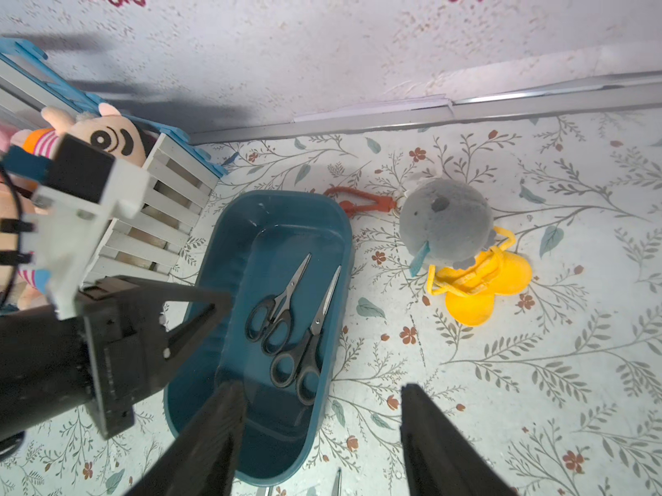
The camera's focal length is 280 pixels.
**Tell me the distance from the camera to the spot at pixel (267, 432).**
0.295 meters

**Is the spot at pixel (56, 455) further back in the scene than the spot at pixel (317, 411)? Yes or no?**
yes

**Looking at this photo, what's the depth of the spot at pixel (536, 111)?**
0.312 meters

